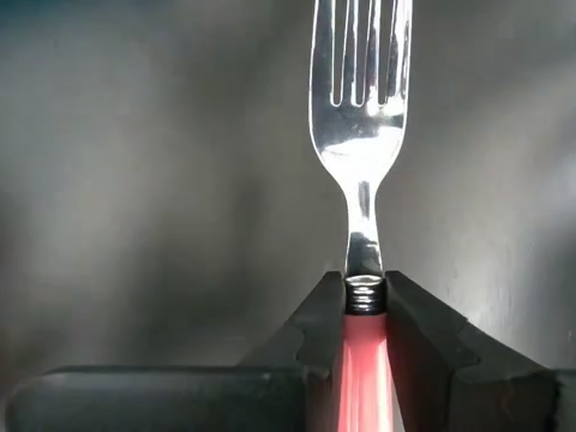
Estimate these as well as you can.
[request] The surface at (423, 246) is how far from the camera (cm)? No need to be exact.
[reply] The depth is 20 cm.
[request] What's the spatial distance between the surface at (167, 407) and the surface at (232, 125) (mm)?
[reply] Best guess: 151 mm.
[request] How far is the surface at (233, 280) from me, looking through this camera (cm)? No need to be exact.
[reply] 17 cm from the camera.
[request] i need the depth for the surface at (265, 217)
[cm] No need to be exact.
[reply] About 18 cm from the camera.
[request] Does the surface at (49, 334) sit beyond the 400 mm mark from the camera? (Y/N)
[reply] N
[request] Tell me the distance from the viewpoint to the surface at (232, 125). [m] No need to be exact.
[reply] Somewhere near 0.18 m.
